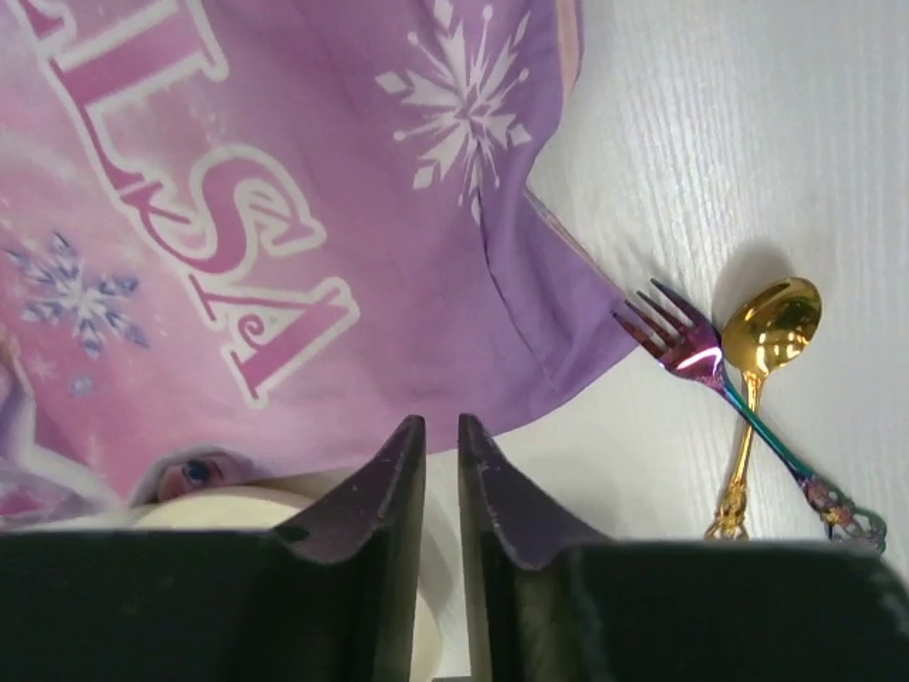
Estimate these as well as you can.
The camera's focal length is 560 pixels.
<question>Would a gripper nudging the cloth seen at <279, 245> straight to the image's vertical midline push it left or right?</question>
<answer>right</answer>
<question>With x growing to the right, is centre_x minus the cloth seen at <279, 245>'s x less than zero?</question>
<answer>no</answer>
